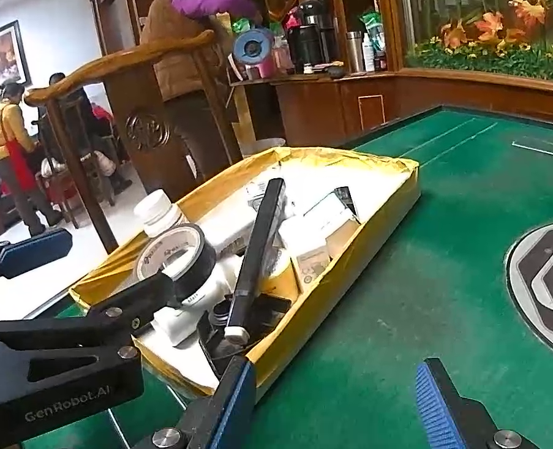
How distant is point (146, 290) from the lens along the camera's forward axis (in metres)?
0.16

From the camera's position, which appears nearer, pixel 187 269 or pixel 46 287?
pixel 187 269

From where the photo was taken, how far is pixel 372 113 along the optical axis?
149.7cm

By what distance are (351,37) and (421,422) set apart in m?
1.60

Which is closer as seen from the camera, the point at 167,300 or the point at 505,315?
the point at 167,300

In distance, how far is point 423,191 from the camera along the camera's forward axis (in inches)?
14.55

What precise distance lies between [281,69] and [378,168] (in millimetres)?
1549

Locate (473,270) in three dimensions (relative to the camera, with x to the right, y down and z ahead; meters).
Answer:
(0.142, 0.031, 0.246)

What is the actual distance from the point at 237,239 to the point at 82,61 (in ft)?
16.12

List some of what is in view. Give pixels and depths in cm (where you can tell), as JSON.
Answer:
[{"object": "tape roll", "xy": [177, 256]}, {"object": "tray", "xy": [339, 280], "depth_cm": 24.1}]

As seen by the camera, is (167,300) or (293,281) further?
(293,281)

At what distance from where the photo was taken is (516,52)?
1014 millimetres

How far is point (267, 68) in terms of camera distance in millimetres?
1787

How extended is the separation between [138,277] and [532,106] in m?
1.28

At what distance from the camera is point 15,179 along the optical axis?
109.33 inches

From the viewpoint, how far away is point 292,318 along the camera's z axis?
0.20m

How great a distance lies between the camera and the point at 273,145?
2098 mm

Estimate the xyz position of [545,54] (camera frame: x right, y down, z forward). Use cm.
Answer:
(86.3, -62.1, 94.4)
